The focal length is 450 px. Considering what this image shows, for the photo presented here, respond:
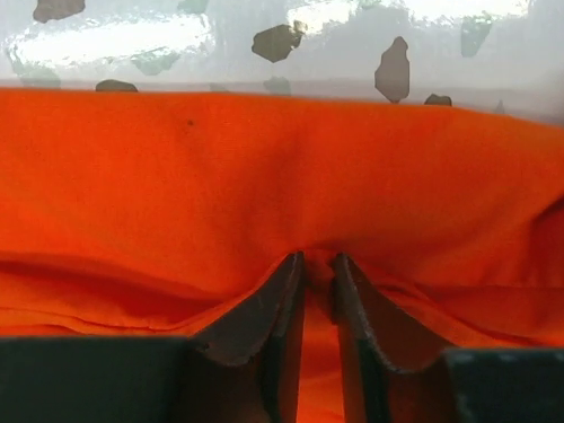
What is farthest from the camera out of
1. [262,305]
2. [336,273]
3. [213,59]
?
[213,59]

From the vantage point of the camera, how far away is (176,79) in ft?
0.522

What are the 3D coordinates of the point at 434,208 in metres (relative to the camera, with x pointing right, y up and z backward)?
(0.048, 0.001, -0.136)

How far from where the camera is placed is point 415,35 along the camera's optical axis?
14.0 centimetres

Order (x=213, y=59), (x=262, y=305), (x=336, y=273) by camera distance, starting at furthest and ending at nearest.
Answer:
(x=213, y=59)
(x=336, y=273)
(x=262, y=305)

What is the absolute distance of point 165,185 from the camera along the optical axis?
0.532 feet

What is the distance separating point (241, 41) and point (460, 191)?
0.087 m

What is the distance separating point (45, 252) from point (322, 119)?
0.122 meters

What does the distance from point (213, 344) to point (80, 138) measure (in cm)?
11.9

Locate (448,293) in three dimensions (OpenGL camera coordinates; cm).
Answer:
(5.7, -2.8, -14.8)

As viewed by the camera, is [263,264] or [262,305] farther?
[263,264]

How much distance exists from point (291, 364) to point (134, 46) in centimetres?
12.2

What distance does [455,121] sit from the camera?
132mm

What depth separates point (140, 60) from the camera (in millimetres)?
159

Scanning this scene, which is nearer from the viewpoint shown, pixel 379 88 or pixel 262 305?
pixel 262 305

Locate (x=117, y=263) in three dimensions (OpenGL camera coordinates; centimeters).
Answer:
(-6.3, -2.0, -17.7)

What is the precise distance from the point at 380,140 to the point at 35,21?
127 millimetres

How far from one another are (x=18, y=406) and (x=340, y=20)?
0.455 feet

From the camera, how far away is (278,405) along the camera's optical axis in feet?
0.232

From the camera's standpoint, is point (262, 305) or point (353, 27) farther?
point (353, 27)

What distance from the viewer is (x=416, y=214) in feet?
0.453

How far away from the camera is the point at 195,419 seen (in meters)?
0.039

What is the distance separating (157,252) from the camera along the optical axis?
0.171 metres
